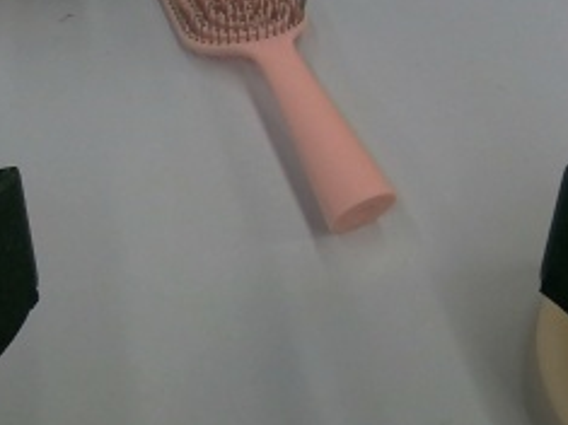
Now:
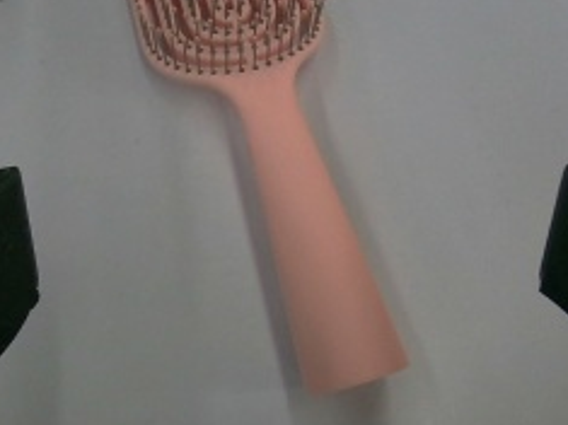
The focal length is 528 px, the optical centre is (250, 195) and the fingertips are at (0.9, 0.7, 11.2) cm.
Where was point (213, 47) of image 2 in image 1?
[233, 28]
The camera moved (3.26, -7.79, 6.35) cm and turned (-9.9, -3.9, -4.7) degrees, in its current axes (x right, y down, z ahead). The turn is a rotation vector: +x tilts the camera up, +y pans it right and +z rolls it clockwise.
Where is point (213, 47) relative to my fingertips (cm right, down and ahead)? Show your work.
Match in image 1: (233, 28)
Lens distortion: small
With the camera's turn undone = (233, 28) rotated by (9.9, 3.9, 4.7) degrees = (288, -79)
Disparity in y = -79 - 47 = -126 px
Pixels from centre = -79 - 195 = -274 px
Depth = (focal length * move down - pixels from centre * move ahead) / disparity = (528 * (-7.79) - (-274) * 6.35) / (-126) = (-4113.12 - (-1739.9)) / (-126) = -2373.22 / (-126) = 18.8 cm
Right of the camera = (x - centre x) * depth / focal length = (213 - 250) * 18.8 / 528 = -1.3 cm
Down from the camera = (y - centre y) * depth / focal length = (47 - 195) * 18.8 / 528 = -5.3 cm
From the fingertips = (right, down, depth) - fingertips = (-1.3, -5.3, 18.8) - (0.9, 0.7, 11.2) = (-2.2, -6.0, 7.6) cm
Between the fingers? no
